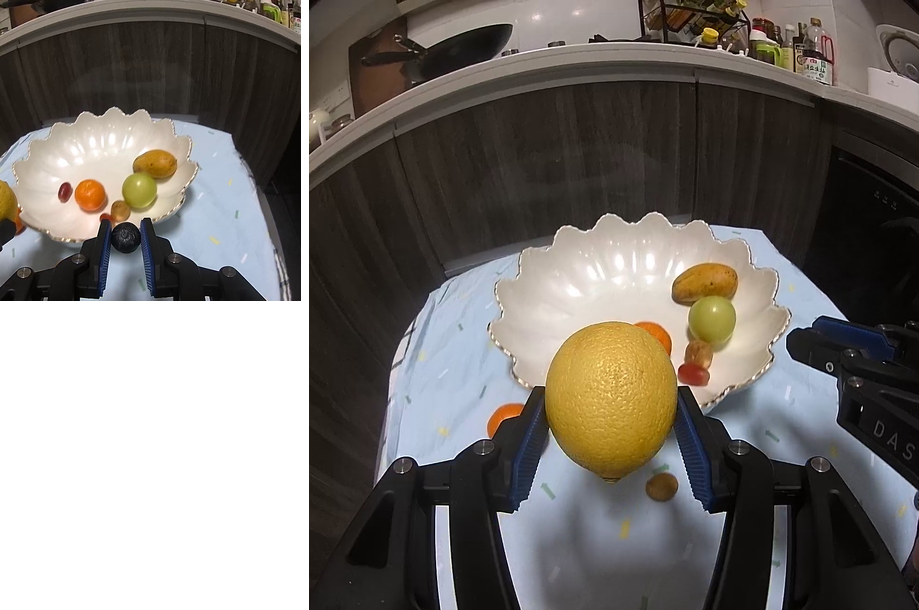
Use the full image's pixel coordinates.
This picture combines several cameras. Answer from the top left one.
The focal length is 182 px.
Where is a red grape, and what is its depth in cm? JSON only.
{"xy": [65, 191], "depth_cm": 27.5}
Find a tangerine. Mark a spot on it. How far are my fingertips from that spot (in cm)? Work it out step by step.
Where the fingertips would meet: pixel (126, 226), depth ≈ 12.9 cm
Tangerine: pixel (90, 194), depth ≈ 24.5 cm
Ahead = object depth − fingertip depth = 24.5 − 12.9 = 11.6 cm
Right of the fingertips ≈ -4.8 cm
Down from the fingertips ≈ -1.1 cm
Distance = √(ahead² + right² + down²) = √(11.6² + (-4.8)² + (-1.1)²) = 12.6 cm
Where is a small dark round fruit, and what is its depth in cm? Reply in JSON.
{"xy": [126, 236], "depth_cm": 11.2}
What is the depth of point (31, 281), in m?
0.060
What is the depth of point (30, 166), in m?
0.287
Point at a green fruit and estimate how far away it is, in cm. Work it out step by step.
Position in the image: (139, 190)
Opposite edges: (126, 203), (151, 177)
Apparent size = √((151 − 126)² + (203 − 177)²) = 36 px
Real size ≈ 4.8 cm
Distance from the camera = focal length × real size ÷ apparent size = 182 × 4.8 ÷ 36 = 24.3 cm
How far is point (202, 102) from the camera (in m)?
0.517
